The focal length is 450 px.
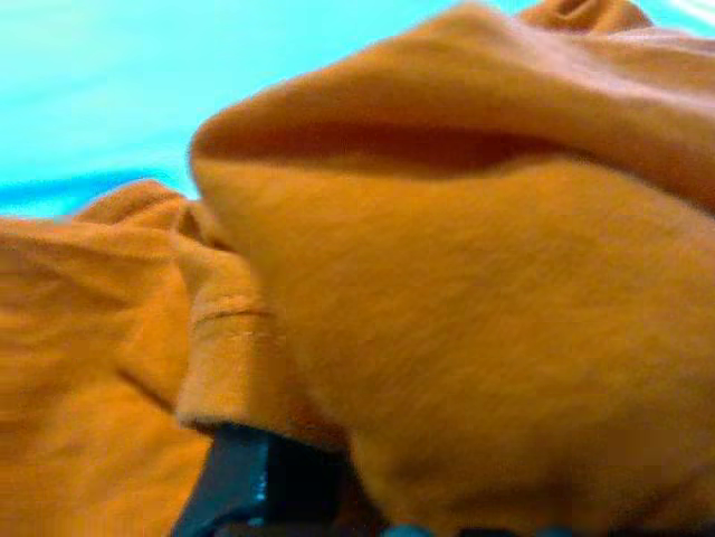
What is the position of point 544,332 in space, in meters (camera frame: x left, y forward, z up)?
(-0.025, 0.060, -0.009)

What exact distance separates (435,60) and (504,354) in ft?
0.130

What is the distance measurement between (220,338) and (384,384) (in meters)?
0.025

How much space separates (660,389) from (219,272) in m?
0.065

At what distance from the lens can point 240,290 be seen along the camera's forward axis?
0.068 meters

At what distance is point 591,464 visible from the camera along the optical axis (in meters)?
0.061

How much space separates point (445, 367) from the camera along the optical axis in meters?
0.059

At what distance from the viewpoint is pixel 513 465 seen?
6.1 cm

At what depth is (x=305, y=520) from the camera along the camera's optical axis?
0.062 metres

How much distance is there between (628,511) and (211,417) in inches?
2.39

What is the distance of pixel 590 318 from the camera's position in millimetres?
60

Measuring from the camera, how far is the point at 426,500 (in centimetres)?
6.4

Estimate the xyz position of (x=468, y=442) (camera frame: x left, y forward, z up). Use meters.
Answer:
(-0.015, 0.061, -0.024)

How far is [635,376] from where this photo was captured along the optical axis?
58 mm

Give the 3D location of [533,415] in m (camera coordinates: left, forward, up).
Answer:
(-0.023, 0.058, -0.019)

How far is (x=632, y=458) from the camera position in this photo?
0.197 feet

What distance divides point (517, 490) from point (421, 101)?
5.5cm
